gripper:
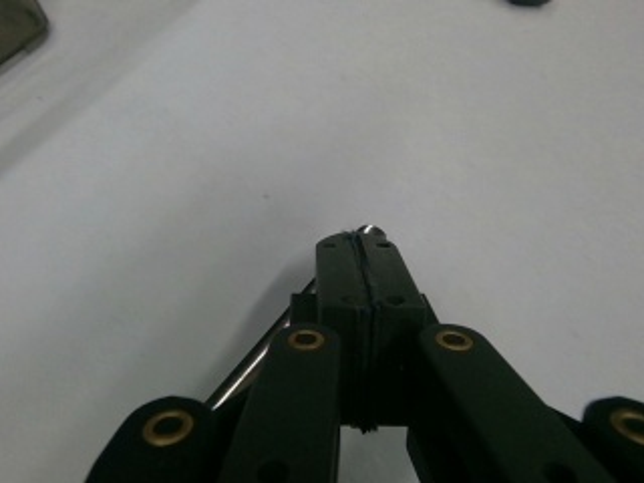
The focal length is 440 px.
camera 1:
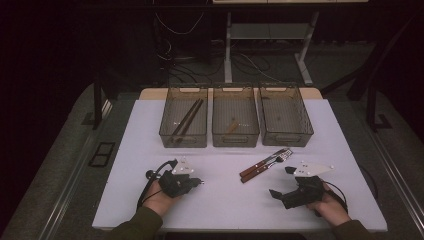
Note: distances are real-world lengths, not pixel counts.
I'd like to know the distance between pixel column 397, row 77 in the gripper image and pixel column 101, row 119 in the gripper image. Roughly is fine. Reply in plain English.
Roughly 9 cm in a straight line.
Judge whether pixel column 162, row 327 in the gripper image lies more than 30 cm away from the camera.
no
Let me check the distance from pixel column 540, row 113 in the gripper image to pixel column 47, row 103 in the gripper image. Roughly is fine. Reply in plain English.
I get 16 cm.
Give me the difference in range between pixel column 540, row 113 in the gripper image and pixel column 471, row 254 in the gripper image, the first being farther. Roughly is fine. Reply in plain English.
2 cm.
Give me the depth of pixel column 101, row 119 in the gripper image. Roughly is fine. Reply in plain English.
I'd estimate 13 cm.
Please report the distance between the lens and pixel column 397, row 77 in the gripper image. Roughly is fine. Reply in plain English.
Maybe 14 cm.
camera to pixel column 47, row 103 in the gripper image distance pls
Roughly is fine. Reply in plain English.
Somewhere near 13 cm.
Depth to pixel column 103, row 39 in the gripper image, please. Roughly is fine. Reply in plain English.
About 15 cm from the camera.
